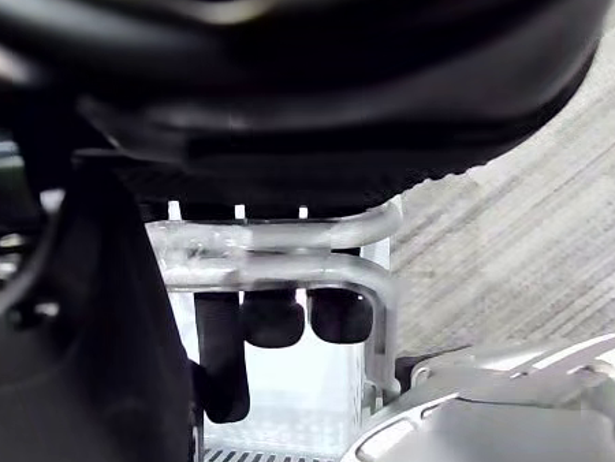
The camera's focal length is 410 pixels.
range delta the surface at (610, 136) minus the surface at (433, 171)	24 inches
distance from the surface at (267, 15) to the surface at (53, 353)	2 inches
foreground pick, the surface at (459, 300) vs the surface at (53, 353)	the surface at (53, 353)
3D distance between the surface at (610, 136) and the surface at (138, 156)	31 inches
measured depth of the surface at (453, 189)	27 inches
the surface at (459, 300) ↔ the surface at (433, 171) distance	24 inches
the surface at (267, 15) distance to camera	2 inches
